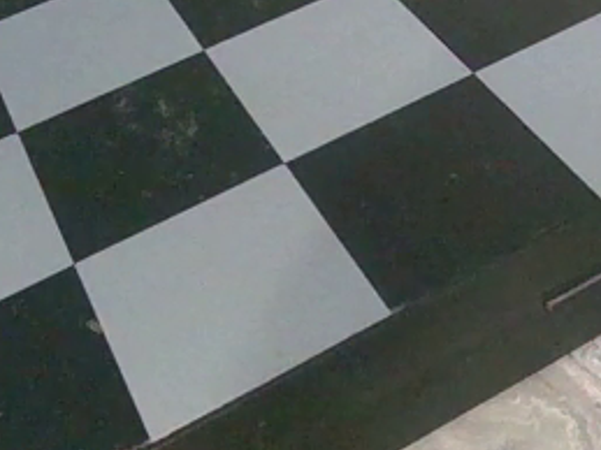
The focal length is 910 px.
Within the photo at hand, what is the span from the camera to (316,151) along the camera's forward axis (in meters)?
0.167

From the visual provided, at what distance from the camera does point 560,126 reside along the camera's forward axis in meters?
0.159

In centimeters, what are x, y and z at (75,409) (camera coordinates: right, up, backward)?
(-3.4, -2.8, -14.1)

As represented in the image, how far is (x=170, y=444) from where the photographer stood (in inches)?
5.31

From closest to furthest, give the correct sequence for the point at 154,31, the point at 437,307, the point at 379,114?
1. the point at 437,307
2. the point at 379,114
3. the point at 154,31

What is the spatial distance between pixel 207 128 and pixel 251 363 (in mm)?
55

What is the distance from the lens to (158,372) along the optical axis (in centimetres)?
14.3

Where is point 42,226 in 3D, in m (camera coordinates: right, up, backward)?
(-0.045, 0.000, -0.169)

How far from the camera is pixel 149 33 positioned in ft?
0.660

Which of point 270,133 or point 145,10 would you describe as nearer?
point 270,133

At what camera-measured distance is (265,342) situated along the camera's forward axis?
0.142 meters

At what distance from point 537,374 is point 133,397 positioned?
7.7 cm

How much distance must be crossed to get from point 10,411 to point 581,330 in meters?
0.101

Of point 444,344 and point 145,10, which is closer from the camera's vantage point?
point 444,344

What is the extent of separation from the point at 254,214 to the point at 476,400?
0.177ft

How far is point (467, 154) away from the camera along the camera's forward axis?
159mm

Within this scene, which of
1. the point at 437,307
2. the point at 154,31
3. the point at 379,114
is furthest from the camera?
the point at 154,31

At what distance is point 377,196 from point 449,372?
0.033 metres

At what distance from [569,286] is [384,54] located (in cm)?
5.9

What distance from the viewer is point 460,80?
17.2 cm

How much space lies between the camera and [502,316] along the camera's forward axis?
153mm

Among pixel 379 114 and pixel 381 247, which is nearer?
pixel 381 247

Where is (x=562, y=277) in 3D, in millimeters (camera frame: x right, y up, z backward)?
(45, -9, -153)
